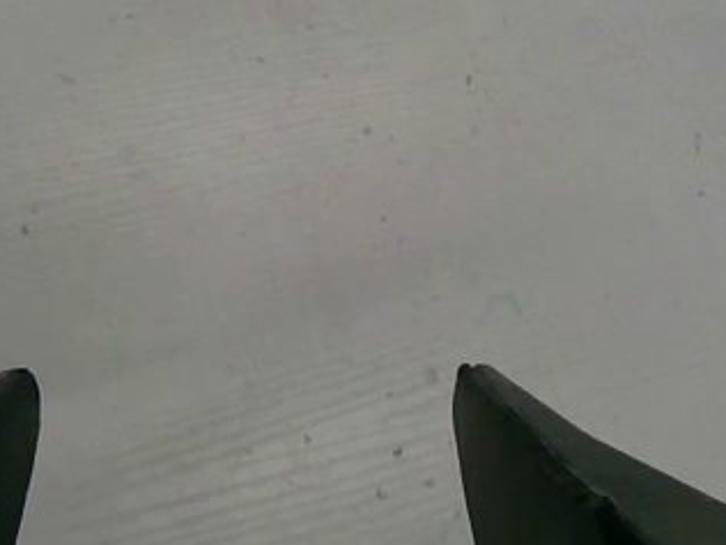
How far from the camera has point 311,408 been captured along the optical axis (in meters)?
0.302

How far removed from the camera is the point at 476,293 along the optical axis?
32.4 centimetres

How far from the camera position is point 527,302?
33.1 centimetres

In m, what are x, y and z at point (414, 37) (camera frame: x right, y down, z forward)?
(0.018, -0.083, 0.317)

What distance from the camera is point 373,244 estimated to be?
310mm

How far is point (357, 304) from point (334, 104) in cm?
6.9

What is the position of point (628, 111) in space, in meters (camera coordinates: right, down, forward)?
(0.101, -0.062, 0.348)

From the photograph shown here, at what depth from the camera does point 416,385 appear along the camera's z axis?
316 mm

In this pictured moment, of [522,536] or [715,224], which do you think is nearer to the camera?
[522,536]

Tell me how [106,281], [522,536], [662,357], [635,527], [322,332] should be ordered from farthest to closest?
1. [662,357]
2. [322,332]
3. [106,281]
4. [522,536]
5. [635,527]

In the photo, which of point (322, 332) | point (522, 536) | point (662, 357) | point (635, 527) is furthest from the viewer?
point (662, 357)

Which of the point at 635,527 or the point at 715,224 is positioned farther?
the point at 715,224

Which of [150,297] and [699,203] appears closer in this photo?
[150,297]

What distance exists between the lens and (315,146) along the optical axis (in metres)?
0.303

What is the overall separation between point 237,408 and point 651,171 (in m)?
0.182

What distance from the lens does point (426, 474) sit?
0.317 m

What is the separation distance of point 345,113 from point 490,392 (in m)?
0.192

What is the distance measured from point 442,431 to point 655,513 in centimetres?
23.4

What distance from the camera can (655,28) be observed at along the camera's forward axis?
0.353 meters

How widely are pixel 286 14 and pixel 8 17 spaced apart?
0.091m

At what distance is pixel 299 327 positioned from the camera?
0.301 m

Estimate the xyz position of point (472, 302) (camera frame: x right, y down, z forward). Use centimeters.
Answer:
(3.8, 1.0, 32.4)

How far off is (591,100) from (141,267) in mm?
179
